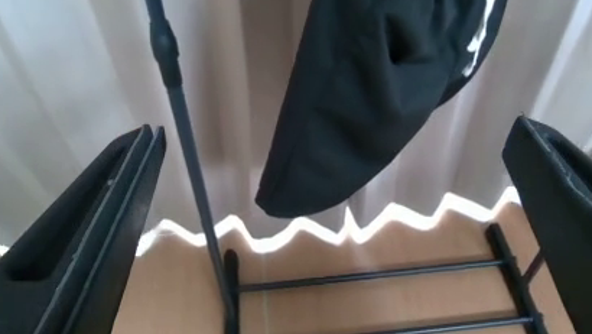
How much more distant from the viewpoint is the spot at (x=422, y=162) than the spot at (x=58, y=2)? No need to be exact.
About 43 cm.
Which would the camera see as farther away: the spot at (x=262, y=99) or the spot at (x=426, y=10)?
The spot at (x=262, y=99) lies farther out.
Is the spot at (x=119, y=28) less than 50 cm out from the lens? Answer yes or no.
no
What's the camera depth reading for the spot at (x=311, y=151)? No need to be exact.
Roughly 59 cm from the viewpoint.
